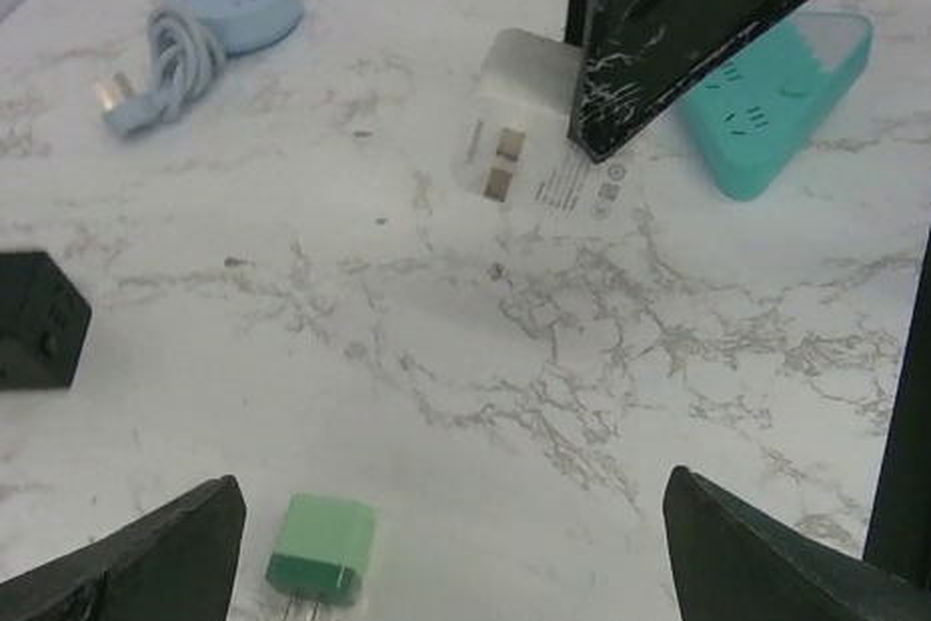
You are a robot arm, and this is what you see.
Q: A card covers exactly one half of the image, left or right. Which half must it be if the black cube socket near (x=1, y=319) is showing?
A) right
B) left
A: A) right
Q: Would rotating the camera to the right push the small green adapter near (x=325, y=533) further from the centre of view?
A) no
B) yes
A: B) yes
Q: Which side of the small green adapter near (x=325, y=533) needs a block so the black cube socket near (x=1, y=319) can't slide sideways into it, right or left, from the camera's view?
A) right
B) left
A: B) left
